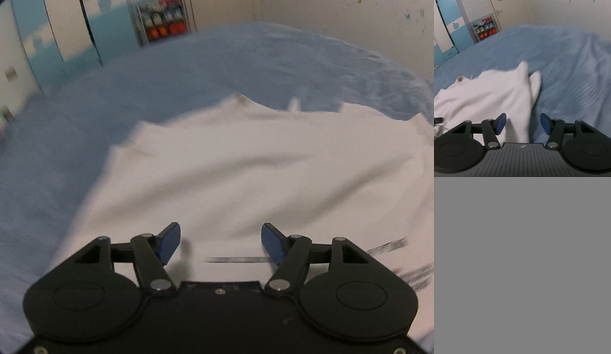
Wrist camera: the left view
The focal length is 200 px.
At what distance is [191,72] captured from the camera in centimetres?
43.3

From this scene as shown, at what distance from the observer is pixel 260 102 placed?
309 millimetres

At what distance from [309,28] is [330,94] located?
5.894 ft

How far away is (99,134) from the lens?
34.3 centimetres

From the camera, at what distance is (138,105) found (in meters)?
0.38

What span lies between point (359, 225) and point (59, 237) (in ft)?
1.21

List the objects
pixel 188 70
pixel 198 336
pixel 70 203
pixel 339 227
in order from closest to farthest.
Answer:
pixel 198 336 < pixel 339 227 < pixel 70 203 < pixel 188 70

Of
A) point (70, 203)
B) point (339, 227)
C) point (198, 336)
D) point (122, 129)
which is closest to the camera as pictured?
point (198, 336)

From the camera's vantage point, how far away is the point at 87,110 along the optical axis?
436 mm

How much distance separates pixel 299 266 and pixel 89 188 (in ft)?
0.98

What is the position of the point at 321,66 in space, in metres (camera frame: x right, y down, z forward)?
(0.241, -0.268, 0.382)

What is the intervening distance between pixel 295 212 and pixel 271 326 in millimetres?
133

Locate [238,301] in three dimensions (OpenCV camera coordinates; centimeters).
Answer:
(0.6, 3.7, 5.4)

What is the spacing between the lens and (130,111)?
14.54 inches

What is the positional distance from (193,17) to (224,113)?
7.858ft

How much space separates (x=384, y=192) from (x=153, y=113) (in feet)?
1.23

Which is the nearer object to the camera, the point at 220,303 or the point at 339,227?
the point at 220,303

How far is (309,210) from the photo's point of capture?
0.16 metres

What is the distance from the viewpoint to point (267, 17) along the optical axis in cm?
183.9

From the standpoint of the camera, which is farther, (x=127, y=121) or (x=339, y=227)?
(x=127, y=121)

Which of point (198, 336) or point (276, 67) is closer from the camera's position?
point (198, 336)

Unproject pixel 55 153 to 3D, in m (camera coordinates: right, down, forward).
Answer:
(-0.382, -0.060, 0.350)

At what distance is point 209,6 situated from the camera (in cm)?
177.1
